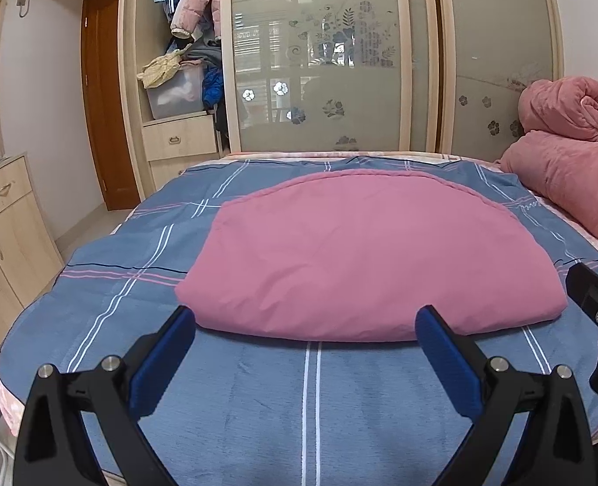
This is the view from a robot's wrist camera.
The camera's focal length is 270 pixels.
Query: How far from the camera would you say the pink garment at (360,254) is?
Result: About 12.7 in.
Query: Now determine: the point at (170,174) or the blue plaid bedspread at (260,412), which is farther from the camera?
Result: The point at (170,174).
Query: If I'm looking through this camera, how far away is the point at (220,210)?
Result: About 18.7 in.
Query: What's the distance to the point at (311,48) from the camera position?
Result: About 36.4 in.
Query: I'd like to know the distance between the blue plaid bedspread at (260,412) and the pink garment at (360,254).
Result: About 8.4 in.
Query: Is distance camera to the point at (243,320) smaller than 6 in? Yes or no?
Result: No.
